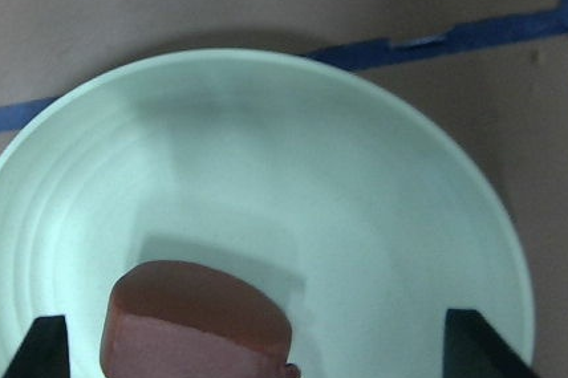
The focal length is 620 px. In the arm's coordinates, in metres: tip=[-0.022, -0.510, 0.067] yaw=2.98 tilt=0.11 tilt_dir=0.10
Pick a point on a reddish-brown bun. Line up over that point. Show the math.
Reddish-brown bun: pixel (197, 338)
Where the gripper would land: (258, 238)
Error right in the picture ≈ -0.019 m
Error up in the picture ≈ -0.016 m
Picture right, in the arm's axes = (cos(yaw), sin(yaw)) = (cos(2.98), sin(2.98)) = (-0.987, 0.161)
Picture up, in the arm's axes = (-sin(yaw), cos(yaw)) = (-0.161, -0.987)
Move = error right × picture right + error up × picture up = -0.019 × (-0.987, 0.161) + (-0.016) × (-0.161, -0.987) = (0.021, 0.013) m
Goal = tip + move = (-0.022, -0.510) + (0.021, 0.013) = (-0.001, -0.497) m
Length of the move = √(0.021² + 0.013²) = 0.025 m
Already lined up (within 0.02 m)? 0.025 ≥ 0.02, so no
